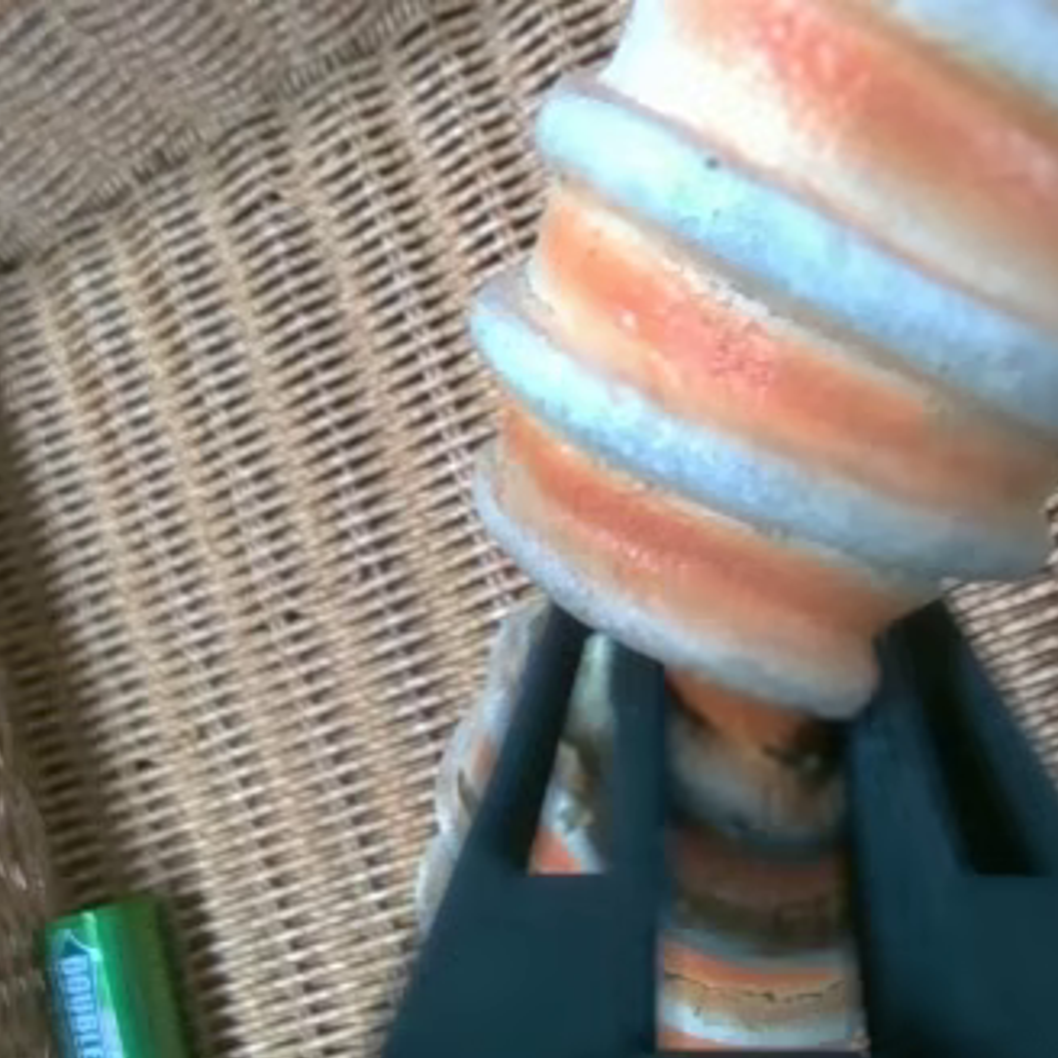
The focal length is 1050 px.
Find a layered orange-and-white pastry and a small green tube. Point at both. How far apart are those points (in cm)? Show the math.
Layered orange-and-white pastry: pixel (843, 356), depth: about 7.6 cm
Small green tube: pixel (117, 1008), depth: about 24.7 cm
Gap across the image: about 18.3 cm
Depth gap = 24.7 - 7.6 = 17.1 cm
Straight-line distance = sqrt(gap across the image^2 + depth gap^2) = sqrt(18.3^2 + 17.1^2) = 25.0 cm
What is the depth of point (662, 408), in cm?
8.0
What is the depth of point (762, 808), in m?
0.095
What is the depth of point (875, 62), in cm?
7.2
